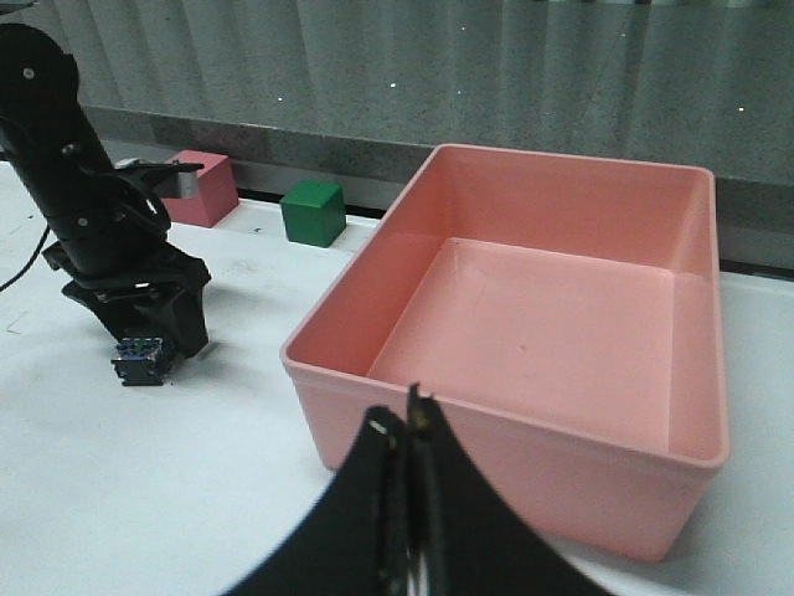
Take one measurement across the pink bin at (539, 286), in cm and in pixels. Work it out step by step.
Actual size ~ 23.9 cm
Edge pixels: (346, 267), (723, 380)
Size in the image = sqrt((723 - 346)**2 + (380 - 267)**2) = 394 px
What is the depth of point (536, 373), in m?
0.472
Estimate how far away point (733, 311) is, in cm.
51.8
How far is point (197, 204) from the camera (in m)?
0.664
